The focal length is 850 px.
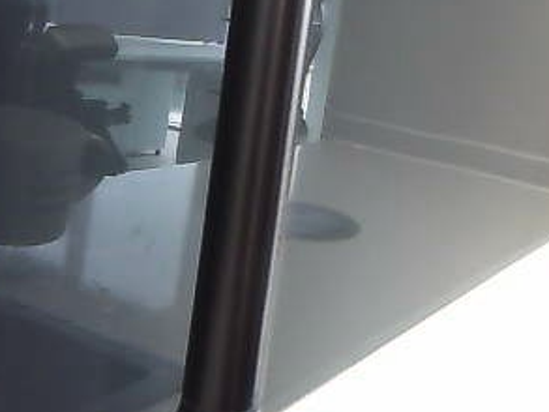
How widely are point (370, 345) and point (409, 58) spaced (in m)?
0.194

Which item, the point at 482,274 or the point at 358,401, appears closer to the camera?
the point at 358,401

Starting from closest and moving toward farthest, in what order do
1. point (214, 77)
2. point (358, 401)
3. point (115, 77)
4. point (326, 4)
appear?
point (115, 77), point (214, 77), point (326, 4), point (358, 401)

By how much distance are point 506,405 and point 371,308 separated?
0.147 metres

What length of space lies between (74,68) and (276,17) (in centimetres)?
9.3

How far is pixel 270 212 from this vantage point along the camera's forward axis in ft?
0.817

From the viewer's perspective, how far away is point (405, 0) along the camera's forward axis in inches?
20.23

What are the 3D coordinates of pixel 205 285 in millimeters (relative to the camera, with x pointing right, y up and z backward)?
(-20, -23, -254)

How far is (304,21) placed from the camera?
0.240m

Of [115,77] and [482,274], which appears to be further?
[482,274]

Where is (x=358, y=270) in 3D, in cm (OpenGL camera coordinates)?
(5.4, -4.1, -54.2)

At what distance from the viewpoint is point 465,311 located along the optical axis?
0.672 metres

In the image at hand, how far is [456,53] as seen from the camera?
58.9 cm

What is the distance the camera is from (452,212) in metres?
0.649

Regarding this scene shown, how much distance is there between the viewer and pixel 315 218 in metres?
0.481

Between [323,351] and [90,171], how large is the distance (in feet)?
0.825

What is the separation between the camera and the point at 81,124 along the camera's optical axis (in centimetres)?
30.7

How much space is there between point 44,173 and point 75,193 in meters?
0.018

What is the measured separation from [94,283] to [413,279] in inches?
13.01

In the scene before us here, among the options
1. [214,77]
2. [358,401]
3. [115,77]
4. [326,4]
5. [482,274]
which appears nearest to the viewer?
[115,77]

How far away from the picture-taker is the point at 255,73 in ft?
0.783

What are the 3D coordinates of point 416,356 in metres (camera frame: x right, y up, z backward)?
(0.098, -0.104, -0.587)

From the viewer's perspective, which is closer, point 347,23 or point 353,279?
point 347,23
